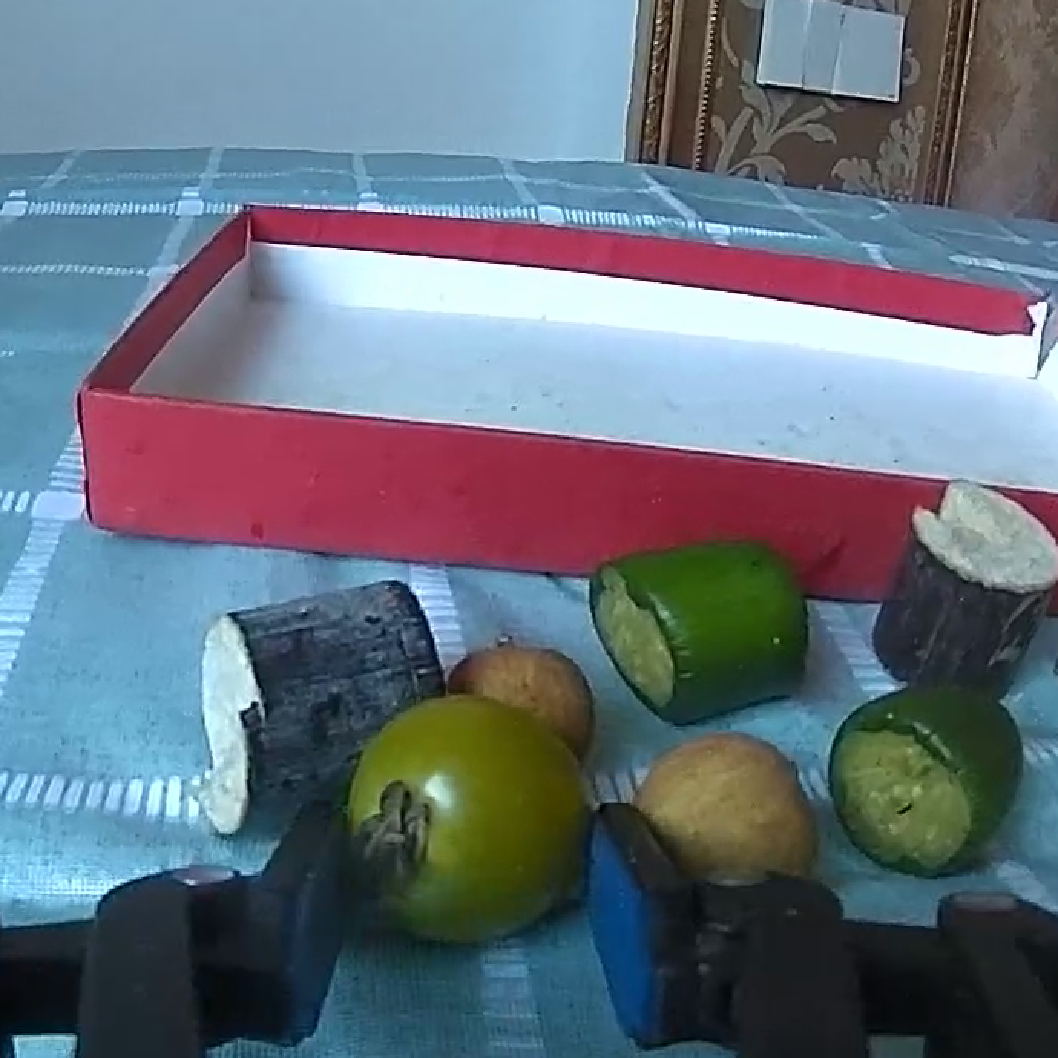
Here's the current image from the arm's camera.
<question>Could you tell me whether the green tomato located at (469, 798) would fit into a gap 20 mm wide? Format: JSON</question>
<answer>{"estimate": false}</answer>
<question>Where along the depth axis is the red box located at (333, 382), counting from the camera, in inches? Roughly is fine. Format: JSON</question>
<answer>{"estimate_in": 13}</answer>
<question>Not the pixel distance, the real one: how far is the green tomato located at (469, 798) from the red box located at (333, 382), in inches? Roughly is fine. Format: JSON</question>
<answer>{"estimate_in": 9}</answer>
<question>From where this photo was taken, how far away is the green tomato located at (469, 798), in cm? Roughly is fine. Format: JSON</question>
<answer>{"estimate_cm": 14}</answer>
